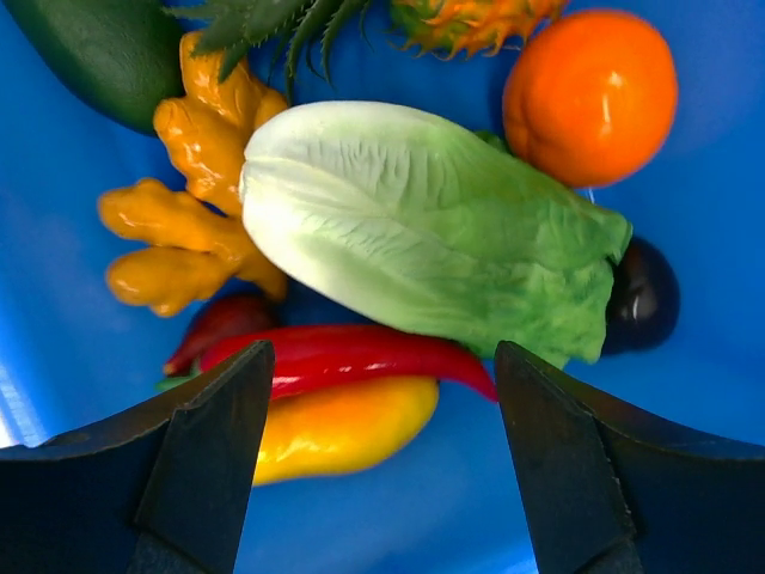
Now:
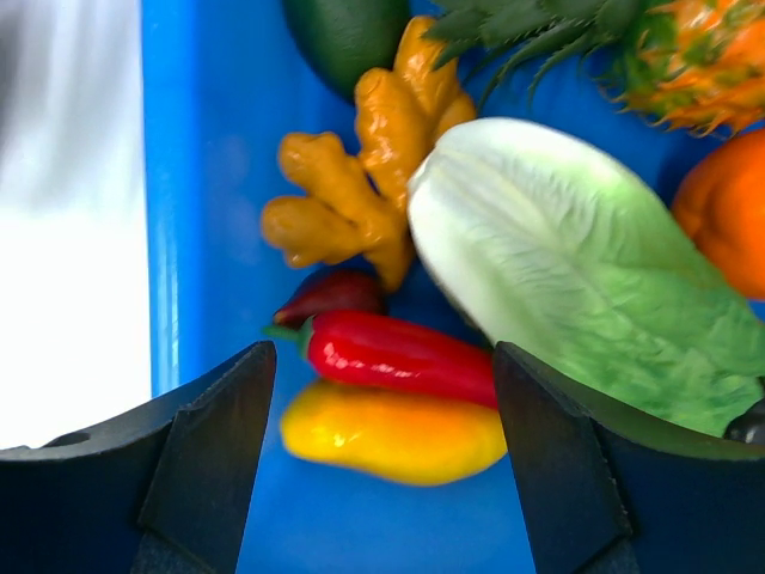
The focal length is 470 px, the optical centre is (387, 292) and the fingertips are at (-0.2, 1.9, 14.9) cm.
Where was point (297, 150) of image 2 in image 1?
[116, 207]
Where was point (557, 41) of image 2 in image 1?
[325, 12]
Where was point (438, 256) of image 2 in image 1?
[285, 259]
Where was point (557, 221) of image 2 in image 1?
[372, 187]
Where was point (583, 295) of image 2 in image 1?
[425, 246]
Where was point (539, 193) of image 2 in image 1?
[350, 166]
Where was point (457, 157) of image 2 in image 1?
[263, 161]
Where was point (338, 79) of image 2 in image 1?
[138, 120]
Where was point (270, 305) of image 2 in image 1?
[157, 361]
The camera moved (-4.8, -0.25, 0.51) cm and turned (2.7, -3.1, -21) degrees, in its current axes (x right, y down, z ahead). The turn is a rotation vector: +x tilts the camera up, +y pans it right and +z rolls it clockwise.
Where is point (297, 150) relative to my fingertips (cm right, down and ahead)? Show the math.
Match in image 1: (116, 207)
Lens distortion: small
Without the rotation = (116, 207) rotated by (-2.7, 3.1, 21) degrees = (193, 148)
Parallax in x = 193 - 297 = -104 px
Pixels from centre = 193 - 387 = -194 px
Depth = (focal length * move right - pixels from centre * move ahead) / parallax = (470 * (-4.8) - (-194) * 0.51) / (-104) = (-2256 - (-98.94)) / (-104) = -2157.06 / (-104) = 20.7 cm
Right of the camera = (x - centre x) * depth / focal length = (297 - 387) * 20.7 / 470 = -4.0 cm
Down from the camera = (y - centre y) * depth / focal length = (150 - 292) * 20.7 / 470 = -6.3 cm
From the fingertips = (right, down, depth) - fingertips = (-4.0, -6.3, 20.7) - (-0.2, 1.9, 14.9) = (-3.8, -8.2, 5.8) cm
Is that point where the fingertips would close? no
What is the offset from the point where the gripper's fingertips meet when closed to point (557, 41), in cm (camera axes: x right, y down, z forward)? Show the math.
Match in image 1: (325, 12)
Lens distortion: small
Without the rotation = (325, 12) rotated by (-2.7, 3.1, 21) degrees = (449, 42)
Parallax in x = 449 - 557 = -108 px
Pixels from centre = 449 - 387 = 62 px
Depth = (focal length * move right - pixels from centre * move ahead) / parallax = (470 * (-4.8) - 62 * 0.51) / (-108) = (-2256 - 31.62) / (-108) = -2287.62 / (-108) = 21.2 cm
Right of the camera ≈ 7.8 cm
Down from the camera ≈ -11.5 cm
From the fingertips = (right, down, depth) - fingertips = (7.8, -11.5, 21.2) - (-0.2, 1.9, 14.9) = (8.0, -13.4, 6.3) cm
Is that point where the fingertips would close? no
